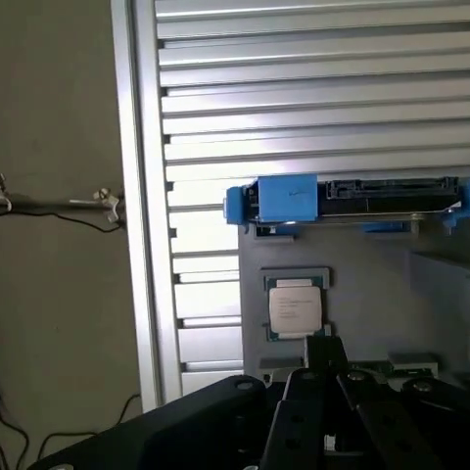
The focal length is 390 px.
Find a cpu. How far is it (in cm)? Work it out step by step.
Location: (295, 308)
Edges: (269, 313), (322, 311)
Size in the image = sqrt((322 - 269)^2 + (313 - 311)^2) = 53 px
Actual size: about 4.2 cm
Depth = focal length * actual size / size in the image = 390 * 4.2 / 53 = 30.9 cm
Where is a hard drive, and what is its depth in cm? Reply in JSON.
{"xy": [356, 196], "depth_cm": 17.3}
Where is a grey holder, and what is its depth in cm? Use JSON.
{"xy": [391, 294], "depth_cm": 32.3}
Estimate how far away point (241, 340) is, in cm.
33.3
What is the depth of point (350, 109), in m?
0.32
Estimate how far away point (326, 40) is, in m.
0.32
